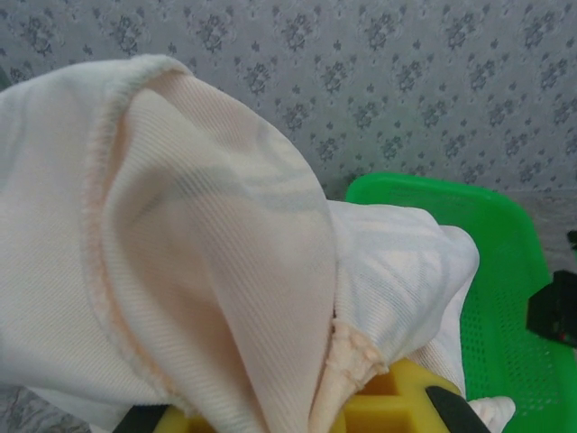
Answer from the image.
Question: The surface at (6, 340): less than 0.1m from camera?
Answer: yes

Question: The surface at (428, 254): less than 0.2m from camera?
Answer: yes

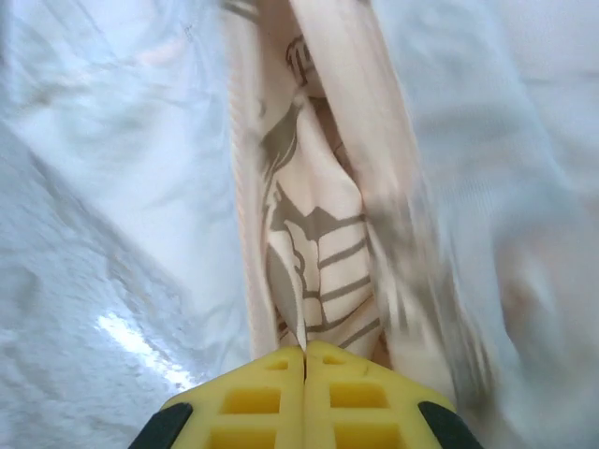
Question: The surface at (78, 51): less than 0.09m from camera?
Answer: no

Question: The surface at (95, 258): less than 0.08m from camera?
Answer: no

